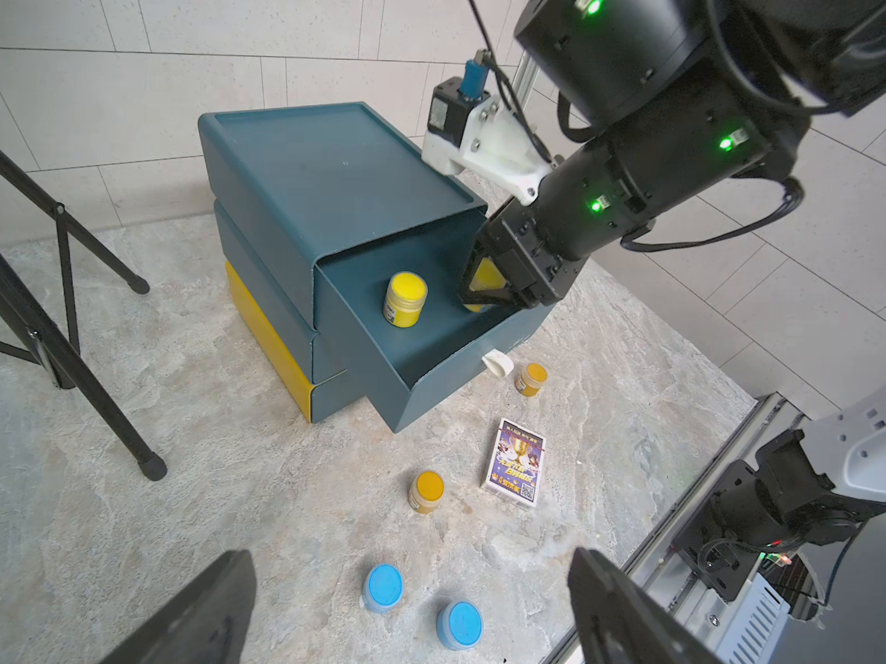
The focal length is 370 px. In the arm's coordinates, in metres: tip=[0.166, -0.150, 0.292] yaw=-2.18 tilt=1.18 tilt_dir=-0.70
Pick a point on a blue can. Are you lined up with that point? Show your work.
Blue can: pixel (460, 627)
Where the gripper would land if it went straight down: (338, 647)
Offset right in the image ≈ 0.098 m
Offset up in the image ≈ 0.013 m
Image right, in the arm's axes = (cos(yaw), sin(yaw)) = (cos(-2.18), sin(-2.18)) = (-0.572, -0.820)
Image up, in the arm's axes = (-sin(yaw), cos(yaw)) = (0.820, -0.572)
Move = offset right × image right + offset up × image up = 0.098 × (-0.572, -0.820) + 0.013 × (0.820, -0.572) = (-0.045, -0.088) m
Goal = tip + move = (0.166, -0.150) + (-0.045, -0.088) = (0.121, -0.238) m
Distance to move = √((-0.045)² + (-0.088)²) = 0.099 m
Lined up (within 0.02 m)? 0.099 ≥ 0.02, so no
